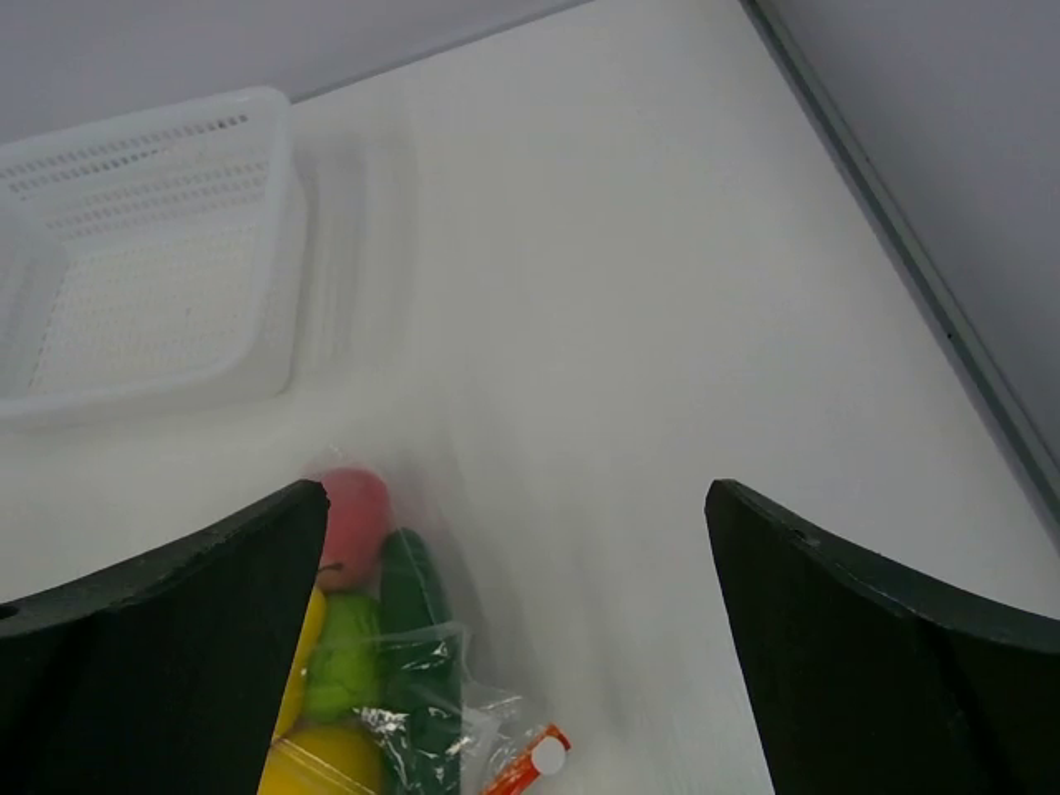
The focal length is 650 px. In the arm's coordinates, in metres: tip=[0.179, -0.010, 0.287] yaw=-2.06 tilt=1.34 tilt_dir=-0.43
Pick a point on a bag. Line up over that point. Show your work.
Bag: pixel (434, 717)
Going straight down, the gripper lands at: (618, 634)
Gap right in the picture ≈ -0.092 m
Gap up in the picture ≈ -0.047 m
Picture right, in the arm's axes = (cos(yaw), sin(yaw)) = (cos(-2.06), sin(-2.06)) = (-0.470, -0.883)
Picture up, in the arm's axes = (-sin(yaw), cos(yaw)) = (0.883, -0.470)
Move = gap right × picture right + gap up × picture up = -0.092 × (-0.470, -0.883) + (-0.047) × (0.883, -0.470) = (0.002, 0.103) m
Target = tip + move = (0.179, -0.010) + (0.002, 0.103) = (0.181, 0.093) m
Length of the move = √(0.002² + 0.103²) = 0.103 m
Lined up before the move (within 0.02 m)? 0.103 ≥ 0.02, so no
